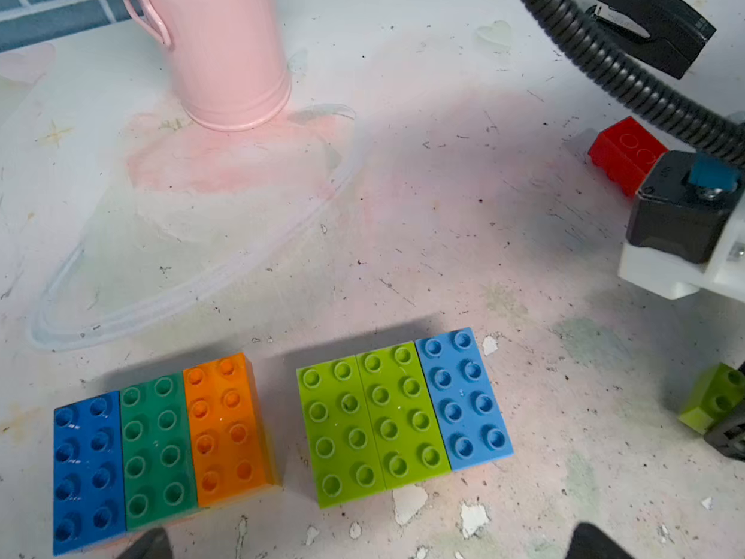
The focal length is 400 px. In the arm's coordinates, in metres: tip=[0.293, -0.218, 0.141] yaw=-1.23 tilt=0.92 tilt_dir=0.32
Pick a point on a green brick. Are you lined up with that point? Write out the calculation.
Green brick: at (153, 405)
Spot straight below the gripper: (363, 520)
Offset right in the picture ≈ -0.107 m
Offset up in the picture ≈ 0.049 m
Picture right, in the arm's axes = (cos(yaw), sin(yaw)) = (cos(-1.23), sin(-1.23)) = (0.334, -0.942)
Picture up, in the arm's axes = (-sin(yaw), cos(yaw)) = (0.942, 0.334)
Move = offset right × picture right + offset up × picture up = -0.107 × (0.334, -0.942) + 0.049 × (0.942, 0.334) = (0.010, 0.117) m
Goal = tip + move = (0.293, -0.218) + (0.010, 0.117) = (0.303, -0.101) m
Distance to move = √(0.010² + 0.117²) = 0.117 m
Lined up (within 0.02 m)? 0.117 ≥ 0.02, so no
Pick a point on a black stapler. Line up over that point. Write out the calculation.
Black stapler: at (672, 43)
Spot straight below the gripper: (363, 520)
Offset right in the picture ≈ 0.253 m
Offset up in the picture ≈ 0.328 m
Picture right, in the arm's axes = (cos(yaw), sin(yaw)) = (cos(-1.23), sin(-1.23)) = (0.334, -0.942)
Picture up, in the arm's axes = (-sin(yaw), cos(yaw)) = (0.942, 0.334)
Move = offset right × picture right + offset up × picture up = 0.253 × (0.334, -0.942) + 0.328 × (0.942, 0.334) = (0.393, -0.129) m
Goal = tip + move = (0.293, -0.218) + (0.393, -0.129) = (0.686, -0.347) m
Distance to move = √(0.393² + (-0.129)²) = 0.414 m
Lined up before the move (within 0.02 m)? 0.414 ≥ 0.02, so no
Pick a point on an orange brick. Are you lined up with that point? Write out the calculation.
Orange brick: at (229, 435)
Spot straight below the gripper: (363, 520)
Offset right in the picture ≈ -0.065 m
Offset up in the picture ≈ 0.035 m
Picture right, in the arm's axes = (cos(yaw), sin(yaw)) = (cos(-1.23), sin(-1.23)) = (0.334, -0.942)
Picture up, in the arm's axes = (-sin(yaw), cos(yaw)) = (0.942, 0.334)
Move = offset right × picture right + offset up × picture up = -0.065 × (0.334, -0.942) + 0.035 × (0.942, 0.334) = (0.011, 0.073) m
Goal = tip + move = (0.293, -0.218) + (0.011, 0.073) = (0.304, -0.145) m
Distance to move = √(0.011² + 0.073²) = 0.074 m
Lined up (within 0.02 m)? 0.074 ≥ 0.02, so no
